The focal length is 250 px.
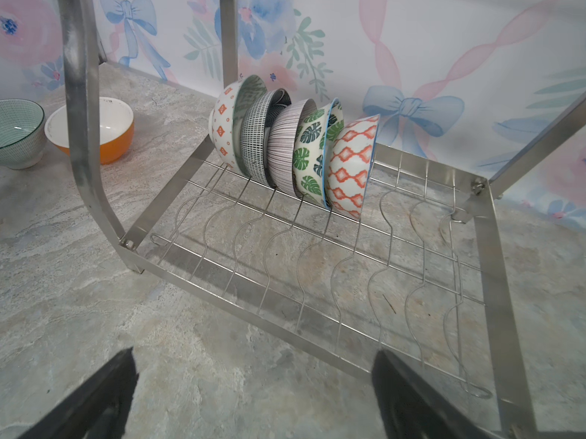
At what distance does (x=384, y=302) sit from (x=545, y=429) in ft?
0.55

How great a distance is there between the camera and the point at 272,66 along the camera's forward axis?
46.1 centimetres

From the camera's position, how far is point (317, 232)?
0.36 m

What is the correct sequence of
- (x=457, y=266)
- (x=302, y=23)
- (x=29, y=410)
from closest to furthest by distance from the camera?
(x=29, y=410), (x=457, y=266), (x=302, y=23)

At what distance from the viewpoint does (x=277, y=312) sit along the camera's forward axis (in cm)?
28.5

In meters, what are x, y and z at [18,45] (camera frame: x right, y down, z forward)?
(-0.533, -0.319, 0.409)

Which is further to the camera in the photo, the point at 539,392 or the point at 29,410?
the point at 539,392

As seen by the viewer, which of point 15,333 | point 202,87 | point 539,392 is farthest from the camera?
point 202,87

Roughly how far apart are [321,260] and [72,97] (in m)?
0.29

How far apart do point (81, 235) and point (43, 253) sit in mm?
44

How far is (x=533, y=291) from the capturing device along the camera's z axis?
0.37 metres

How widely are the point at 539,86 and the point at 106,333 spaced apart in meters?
0.60

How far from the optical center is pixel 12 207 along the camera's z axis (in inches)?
11.16

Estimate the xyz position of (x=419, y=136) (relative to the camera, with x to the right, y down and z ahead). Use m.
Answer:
(0.213, -0.134, 0.473)

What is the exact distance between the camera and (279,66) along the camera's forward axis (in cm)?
45.8

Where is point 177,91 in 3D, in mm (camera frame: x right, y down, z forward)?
(-243, -251, 495)

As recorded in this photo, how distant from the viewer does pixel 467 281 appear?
14.21 inches

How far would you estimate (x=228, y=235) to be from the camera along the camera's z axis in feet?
1.07

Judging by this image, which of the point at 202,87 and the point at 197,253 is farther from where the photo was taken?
the point at 202,87

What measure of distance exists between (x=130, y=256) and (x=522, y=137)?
55.7 cm

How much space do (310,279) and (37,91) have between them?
0.67 meters

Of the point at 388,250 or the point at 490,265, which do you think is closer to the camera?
the point at 490,265

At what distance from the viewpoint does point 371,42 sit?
400mm
